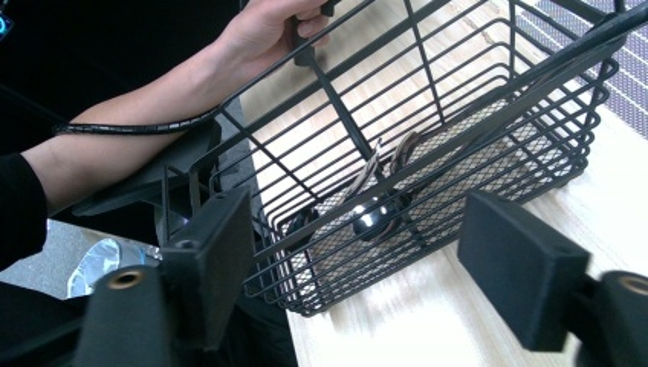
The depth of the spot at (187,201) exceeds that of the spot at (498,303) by 38 centimeters.
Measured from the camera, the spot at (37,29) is 95 centimeters away.
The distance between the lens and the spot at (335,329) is 25 centimeters.
